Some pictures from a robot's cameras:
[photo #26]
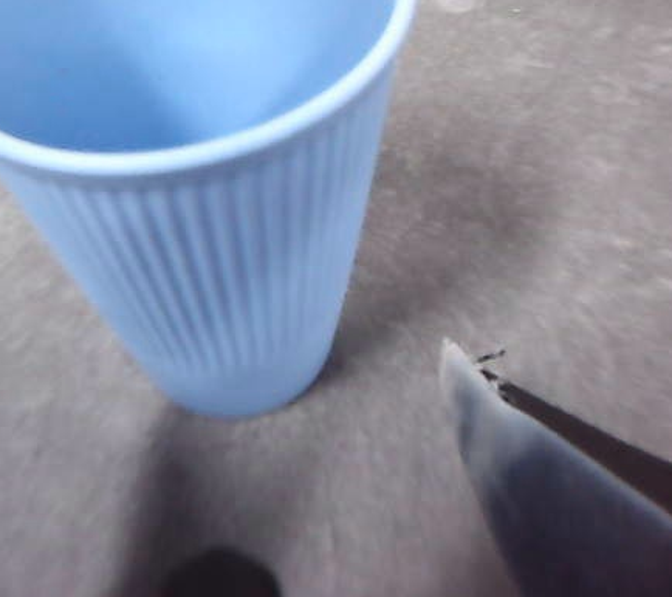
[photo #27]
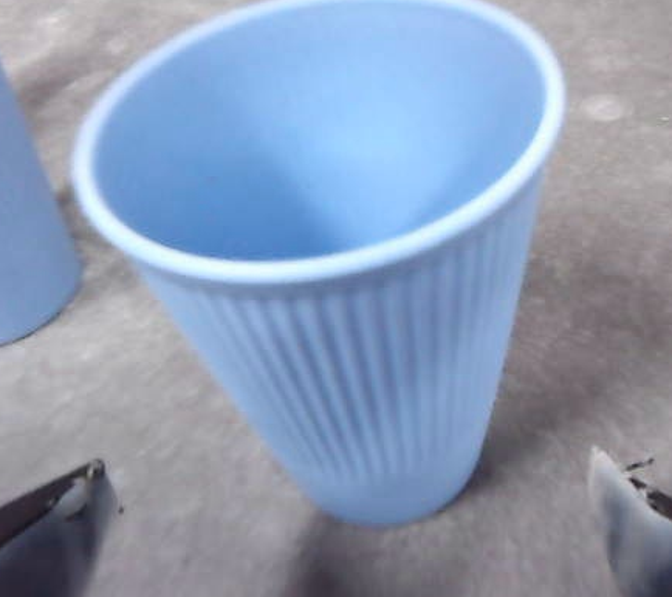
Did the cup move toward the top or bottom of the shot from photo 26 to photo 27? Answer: bottom
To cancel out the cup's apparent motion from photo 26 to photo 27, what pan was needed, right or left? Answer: right
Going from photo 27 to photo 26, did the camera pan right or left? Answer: right
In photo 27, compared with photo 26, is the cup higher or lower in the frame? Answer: lower
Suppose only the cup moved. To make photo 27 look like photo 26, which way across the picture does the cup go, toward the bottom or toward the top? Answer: toward the top
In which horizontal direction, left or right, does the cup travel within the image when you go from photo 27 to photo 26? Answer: left
